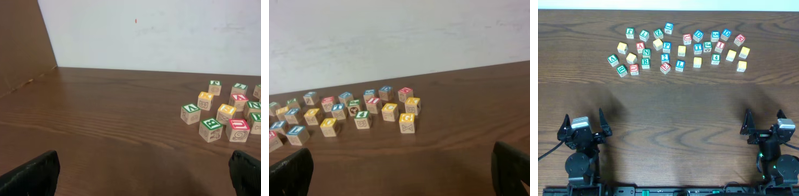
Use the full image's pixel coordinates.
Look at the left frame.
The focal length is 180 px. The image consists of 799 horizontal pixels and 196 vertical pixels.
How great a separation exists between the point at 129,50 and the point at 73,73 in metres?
0.23

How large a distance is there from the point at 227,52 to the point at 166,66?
0.642 ft

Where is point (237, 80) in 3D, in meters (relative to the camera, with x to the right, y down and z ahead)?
(0.325, -0.052, 0.510)

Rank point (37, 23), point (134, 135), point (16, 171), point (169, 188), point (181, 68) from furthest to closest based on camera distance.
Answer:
1. point (37, 23)
2. point (181, 68)
3. point (134, 135)
4. point (169, 188)
5. point (16, 171)

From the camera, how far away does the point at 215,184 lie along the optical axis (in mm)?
247

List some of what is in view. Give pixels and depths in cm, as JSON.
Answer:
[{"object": "brown panel", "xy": [0, 49], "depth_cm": 54.5}, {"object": "white wall", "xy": [185, 32], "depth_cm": 53.7}]

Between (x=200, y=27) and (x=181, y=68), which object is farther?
(x=181, y=68)

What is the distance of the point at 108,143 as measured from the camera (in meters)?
0.34

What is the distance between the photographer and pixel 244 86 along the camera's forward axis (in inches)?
16.50

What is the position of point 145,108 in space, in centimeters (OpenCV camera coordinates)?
(3.7, 2.5, 43.3)

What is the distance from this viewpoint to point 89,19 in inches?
24.22

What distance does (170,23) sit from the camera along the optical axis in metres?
0.54

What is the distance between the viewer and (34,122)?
424mm

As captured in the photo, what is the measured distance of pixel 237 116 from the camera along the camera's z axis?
1.213 feet

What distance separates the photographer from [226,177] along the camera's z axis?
0.26 metres

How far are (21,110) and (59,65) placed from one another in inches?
12.92

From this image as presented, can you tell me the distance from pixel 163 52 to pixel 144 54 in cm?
6.9

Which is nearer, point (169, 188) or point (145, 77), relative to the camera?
point (169, 188)
